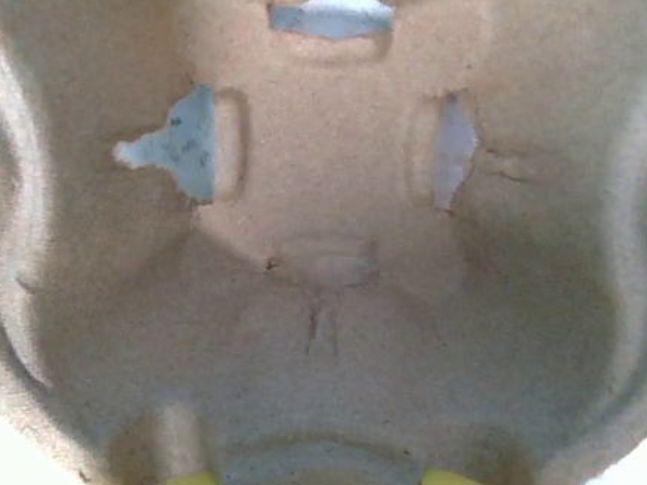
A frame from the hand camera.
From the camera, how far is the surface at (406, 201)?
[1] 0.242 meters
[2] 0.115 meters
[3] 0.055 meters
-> [2] 0.115 meters
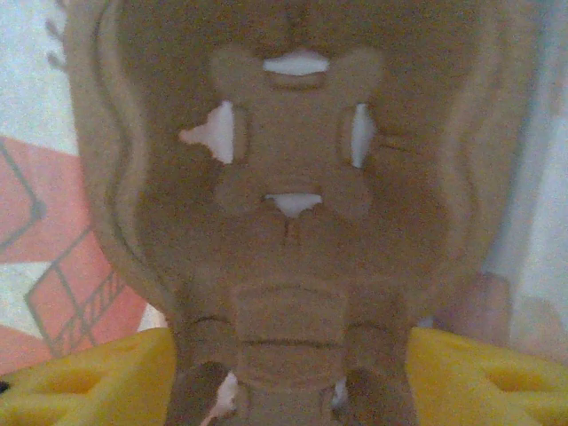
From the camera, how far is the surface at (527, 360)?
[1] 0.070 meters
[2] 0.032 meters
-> [1] 0.070 meters
